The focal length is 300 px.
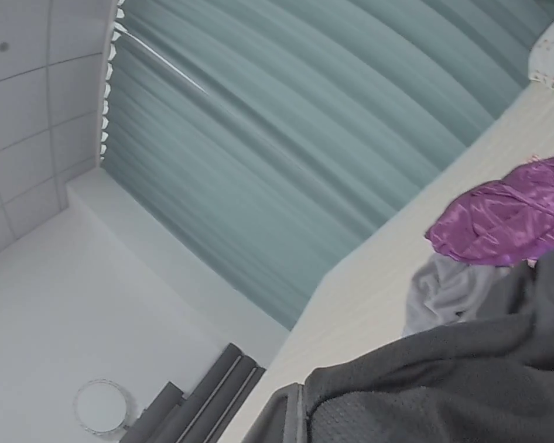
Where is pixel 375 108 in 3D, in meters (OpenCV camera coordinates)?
(0.520, -0.607, 1.518)

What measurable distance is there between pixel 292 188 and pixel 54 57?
2.070 metres

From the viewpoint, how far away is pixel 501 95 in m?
1.157

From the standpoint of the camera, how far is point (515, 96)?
112.5 cm

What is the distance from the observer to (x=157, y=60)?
6.754 ft

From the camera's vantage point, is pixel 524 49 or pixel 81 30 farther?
pixel 81 30

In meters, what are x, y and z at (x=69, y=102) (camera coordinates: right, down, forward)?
(-1.816, -1.033, 2.280)

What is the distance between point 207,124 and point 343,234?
1259mm

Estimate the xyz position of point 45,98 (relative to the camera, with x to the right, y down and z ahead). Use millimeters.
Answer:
(-1869, -994, 2029)

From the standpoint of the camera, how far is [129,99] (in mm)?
2432

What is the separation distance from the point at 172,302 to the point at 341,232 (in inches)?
73.78

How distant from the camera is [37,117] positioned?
207.3cm

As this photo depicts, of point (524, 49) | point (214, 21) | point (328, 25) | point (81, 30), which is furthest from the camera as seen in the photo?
point (81, 30)

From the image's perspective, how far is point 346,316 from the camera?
3.256 feet

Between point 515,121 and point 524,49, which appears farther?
point 524,49

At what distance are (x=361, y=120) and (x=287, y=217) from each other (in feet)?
3.004

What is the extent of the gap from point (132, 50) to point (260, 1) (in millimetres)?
1247

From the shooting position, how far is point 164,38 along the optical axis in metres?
1.930

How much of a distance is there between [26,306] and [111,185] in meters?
1.538

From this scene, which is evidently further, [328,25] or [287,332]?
[287,332]

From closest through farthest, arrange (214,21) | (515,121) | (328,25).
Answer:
(515,121) → (328,25) → (214,21)

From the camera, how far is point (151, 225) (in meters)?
3.087

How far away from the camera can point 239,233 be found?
102.71 inches
